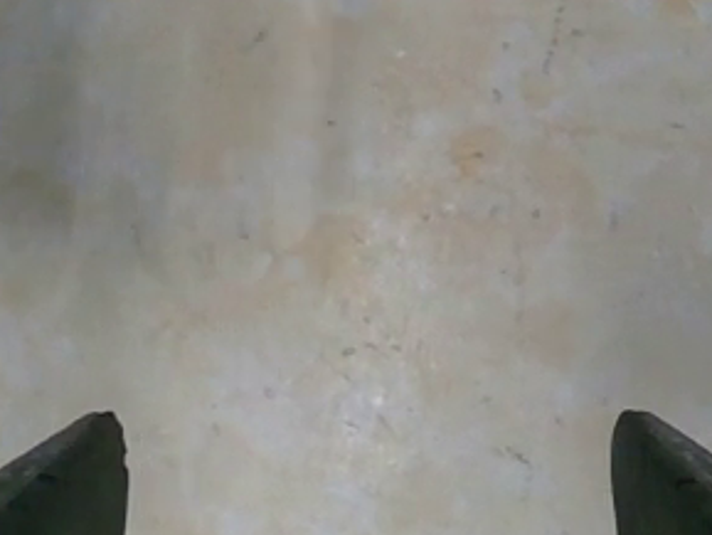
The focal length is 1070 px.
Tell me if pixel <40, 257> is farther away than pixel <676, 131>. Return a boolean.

true

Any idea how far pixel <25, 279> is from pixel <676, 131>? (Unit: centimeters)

21.2 centimeters

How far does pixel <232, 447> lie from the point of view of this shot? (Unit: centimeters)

30.9 centimeters

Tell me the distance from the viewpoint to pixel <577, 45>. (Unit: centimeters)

25.1 centimeters

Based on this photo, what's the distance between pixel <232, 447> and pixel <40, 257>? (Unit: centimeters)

9.2 centimeters

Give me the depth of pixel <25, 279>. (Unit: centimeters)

34.8 centimeters

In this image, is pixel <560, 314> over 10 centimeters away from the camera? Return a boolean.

true

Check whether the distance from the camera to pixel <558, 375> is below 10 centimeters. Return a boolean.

false

